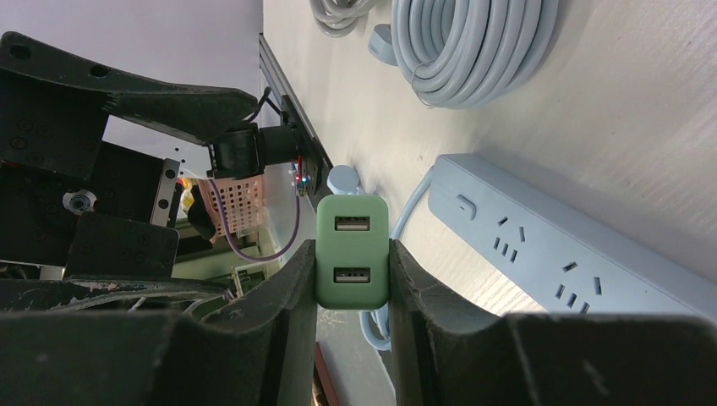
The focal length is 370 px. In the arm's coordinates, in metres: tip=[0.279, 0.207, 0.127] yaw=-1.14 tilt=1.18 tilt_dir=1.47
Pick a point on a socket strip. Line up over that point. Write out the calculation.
Socket strip: at (586, 271)
Where the gripper would land: (517, 206)
Error right in the picture ~ 0.042 m
Error up in the picture ~ -0.015 m
Picture right, in the arm's axes = (cos(yaw), sin(yaw)) = (cos(-1.14), sin(-1.14)) = (0.418, -0.909)
Picture up, in the arm's axes = (-sin(yaw), cos(yaw)) = (0.909, 0.418)
Move = error right * picture right + error up * picture up = 0.042 * (0.418, -0.909) + (-0.015) * (0.909, 0.418) = (0.004, -0.044) m
Target = tip + move = (0.279, 0.207) + (0.004, -0.044) = (0.283, 0.163) m
Distance to move = sqrt(0.004**2 + (-0.044)**2) = 0.044 m
Lined up before the move (within 0.02 m)? 0.044 >= 0.02, so no
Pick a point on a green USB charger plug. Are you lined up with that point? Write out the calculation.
Green USB charger plug: at (352, 215)
Where the gripper would land: (517, 206)
Error right in the picture ~ 0.013 m (as if seen from straight overhead; perspective puts the point's pixel left of the landing spot)
Error up in the picture ~ 0.021 m (as if seen from straight overhead; perspective puts the point's pixel below the landing spot)
Picture right, in the arm's axes = (cos(yaw), sin(yaw)) = (cos(-1.14), sin(-1.14)) = (0.418, -0.909)
Picture up, in the arm's axes = (-sin(yaw), cos(yaw)) = (0.909, 0.418)
Move = error right * picture right + error up * picture up = 0.013 * (0.418, -0.909) + 0.021 * (0.909, 0.418) = (0.025, -0.003) m
Target = tip + move = (0.279, 0.207) + (0.025, -0.003) = (0.304, 0.204) m
Distance to move = sqrt(0.025**2 + (-0.003)**2) = 0.025 m
Lined up (within 0.02 m)? 0.025 >= 0.02, so no
